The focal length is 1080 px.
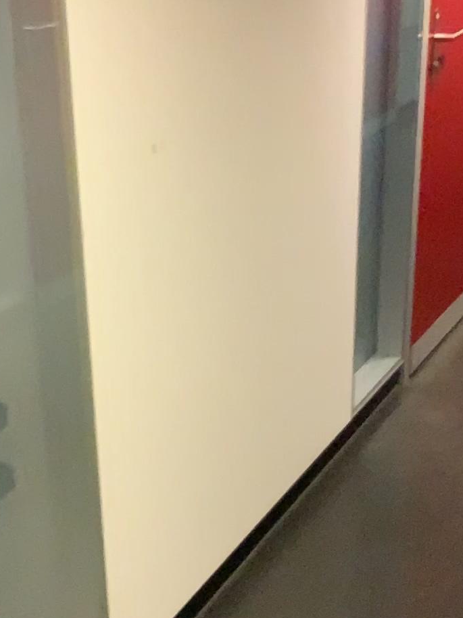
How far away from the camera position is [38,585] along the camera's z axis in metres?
1.77

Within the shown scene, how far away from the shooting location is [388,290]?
3.20 metres

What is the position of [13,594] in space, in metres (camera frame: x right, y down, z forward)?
(-0.35, 0.46, 1.71)

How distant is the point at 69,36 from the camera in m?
1.63

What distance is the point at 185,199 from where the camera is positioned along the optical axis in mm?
2004

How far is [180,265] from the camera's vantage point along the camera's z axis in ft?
6.65

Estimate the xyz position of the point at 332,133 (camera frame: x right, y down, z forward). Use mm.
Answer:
(240, -418, 2609)

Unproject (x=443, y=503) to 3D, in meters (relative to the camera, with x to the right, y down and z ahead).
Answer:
(0.54, 0.50, 2.79)

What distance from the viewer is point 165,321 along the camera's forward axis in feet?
6.59

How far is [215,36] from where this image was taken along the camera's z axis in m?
2.01

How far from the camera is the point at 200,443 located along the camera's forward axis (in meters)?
2.22

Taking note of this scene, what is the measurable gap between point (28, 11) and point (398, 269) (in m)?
1.84

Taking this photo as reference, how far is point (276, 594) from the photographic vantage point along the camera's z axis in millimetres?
2427
